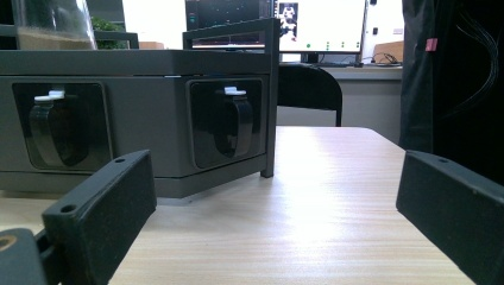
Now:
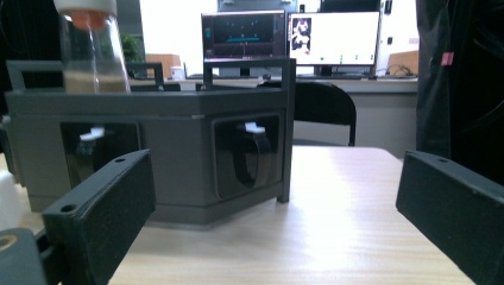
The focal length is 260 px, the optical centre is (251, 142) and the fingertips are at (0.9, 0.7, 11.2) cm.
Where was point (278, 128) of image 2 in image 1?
[261, 95]
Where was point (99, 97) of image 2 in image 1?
[58, 54]
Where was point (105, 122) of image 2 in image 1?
[65, 83]
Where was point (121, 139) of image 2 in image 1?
[85, 103]
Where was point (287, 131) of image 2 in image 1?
[270, 99]
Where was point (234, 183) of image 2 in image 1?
[213, 151]
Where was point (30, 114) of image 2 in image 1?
out of view
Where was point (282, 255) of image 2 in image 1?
[265, 227]
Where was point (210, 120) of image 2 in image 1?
[186, 80]
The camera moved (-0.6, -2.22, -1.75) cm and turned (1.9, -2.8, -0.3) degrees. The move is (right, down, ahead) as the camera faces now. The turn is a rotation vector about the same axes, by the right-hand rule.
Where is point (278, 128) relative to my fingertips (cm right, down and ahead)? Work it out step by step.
In image 1: (261, 95)
Lens distortion: small
Without the rotation = (261, 95) rotated by (-1.9, 2.8, 0.3) degrees = (274, 104)
Parallax in y = 104 − 128 = -24 px
Pixels from centre = 104 − 142 = -38 px
Depth = (focal length × move down − pixels from centre × move ahead) / parallax = (260 × (-2.22) − (-38) × (-1.75)) / (-24) = (-577.2 − 66.5) / (-24) = -643.7 / (-24) = 26.8 cm
Right of the camera = (x − centre x) × depth / focal length = (278 − 251) × 26.8 / 260 = 2.8 cm
Down from the camera = (y − centre y) × depth / focal length = (128 − 142) × 26.8 / 260 = -1.4 cm
Offset = (right, down, depth) − fingertips = (2.8, -1.4, 26.8) − (0.9, 0.7, 11.2) = (1.9, -2.1, 15.6) cm
Between the fingers? no
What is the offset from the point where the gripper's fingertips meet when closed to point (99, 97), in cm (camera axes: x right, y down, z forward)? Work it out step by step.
In image 1: (58, 54)
Lens distortion: small
Without the rotation = (58, 54) rotated by (-1.9, 2.8, 0.3) degrees = (79, 65)
Parallax in y = 65 − 97 = -32 px
Pixels from centre = 65 − 142 = -77 px
Depth = (focal length × move down − pixels from centre × move ahead) / parallax = (260 × (-2.22) − (-77) × (-1.75)) / (-32) = (-577.2 − 134.75) / (-32) = -711.95 / (-32) = 22.2 cm
Right of the camera = (x − centre x) × depth / focal length = (99 − 251) × 22.2 / 260 = -13.0 cm
Down from the camera = (y − centre y) × depth / focal length = (97 − 142) × 22.2 / 260 = -3.8 cm
Offset = (right, down, depth) − fingertips = (-13.0, -3.8, 22.2) − (0.9, 0.7, 11.2) = (-13.9, -4.5, 11.0) cm
Between the fingers? no
